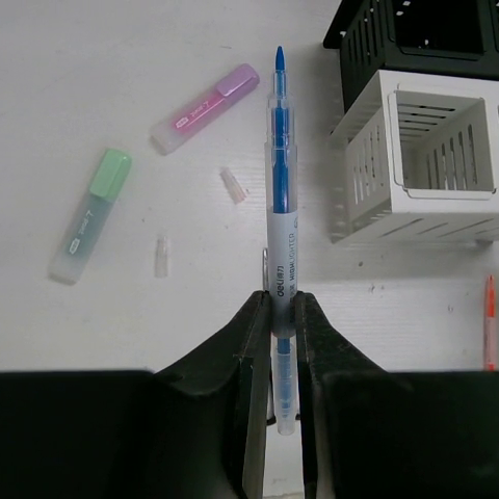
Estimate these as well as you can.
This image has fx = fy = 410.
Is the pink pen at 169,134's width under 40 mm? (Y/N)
Y
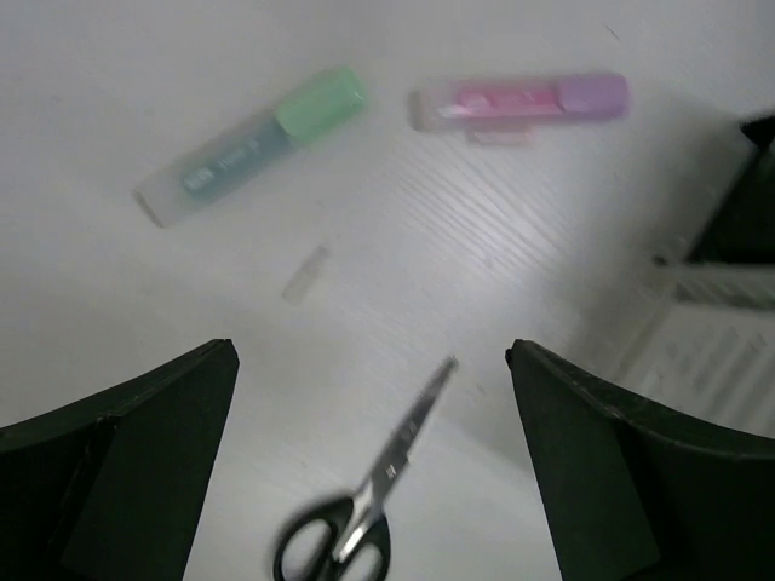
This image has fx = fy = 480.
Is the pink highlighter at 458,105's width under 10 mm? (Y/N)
N
